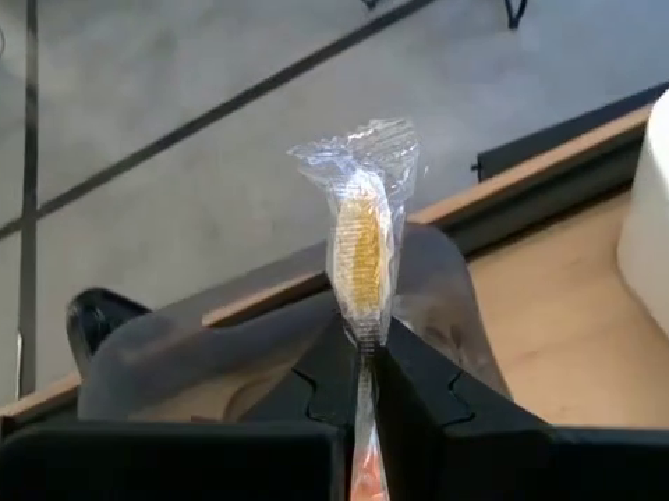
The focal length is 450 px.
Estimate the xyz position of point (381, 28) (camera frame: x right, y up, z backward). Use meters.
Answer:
(0.156, 0.752, -1.533)

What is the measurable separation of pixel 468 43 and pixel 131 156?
1.212 m

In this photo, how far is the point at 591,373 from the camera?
185 mm

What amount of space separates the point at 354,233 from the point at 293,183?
1.264m

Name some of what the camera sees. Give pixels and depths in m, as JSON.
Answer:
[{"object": "orange wrapped toothbrush", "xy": [358, 251], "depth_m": 0.104}]

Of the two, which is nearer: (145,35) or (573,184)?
(573,184)

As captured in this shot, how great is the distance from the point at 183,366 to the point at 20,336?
5.062 feet

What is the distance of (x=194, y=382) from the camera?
0.208m

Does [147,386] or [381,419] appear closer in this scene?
[381,419]

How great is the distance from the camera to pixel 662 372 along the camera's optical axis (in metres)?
0.178

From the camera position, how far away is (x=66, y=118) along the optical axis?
1860 millimetres

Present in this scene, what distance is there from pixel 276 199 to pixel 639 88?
997 mm

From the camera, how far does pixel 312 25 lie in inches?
64.74

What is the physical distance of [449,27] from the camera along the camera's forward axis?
1.446m

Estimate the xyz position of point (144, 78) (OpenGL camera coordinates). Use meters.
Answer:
(-0.781, 0.705, -1.816)

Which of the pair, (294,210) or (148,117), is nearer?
(294,210)

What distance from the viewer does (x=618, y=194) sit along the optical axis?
21.0cm

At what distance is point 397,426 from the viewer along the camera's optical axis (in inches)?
3.01
